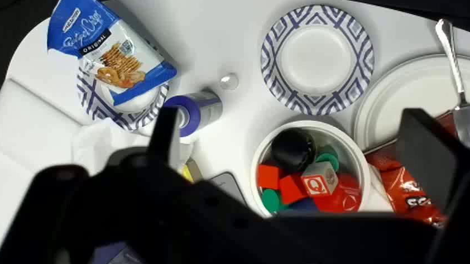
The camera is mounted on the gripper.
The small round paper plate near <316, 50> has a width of 0.152 metres.
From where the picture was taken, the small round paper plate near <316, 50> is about 0.585 metres away.
